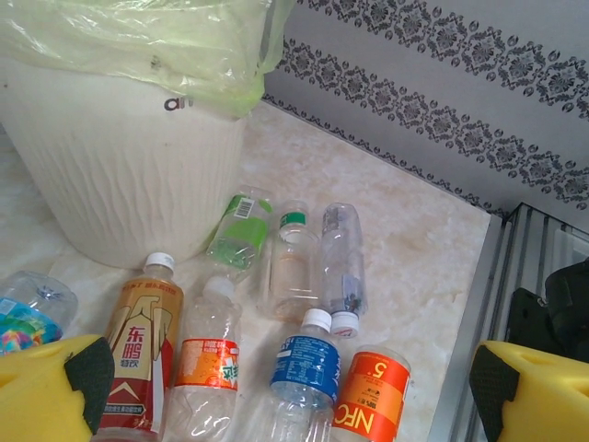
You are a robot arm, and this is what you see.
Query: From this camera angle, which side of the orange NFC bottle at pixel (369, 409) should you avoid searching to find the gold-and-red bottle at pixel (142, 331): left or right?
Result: right
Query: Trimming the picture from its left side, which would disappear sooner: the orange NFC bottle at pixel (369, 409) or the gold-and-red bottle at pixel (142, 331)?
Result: the gold-and-red bottle
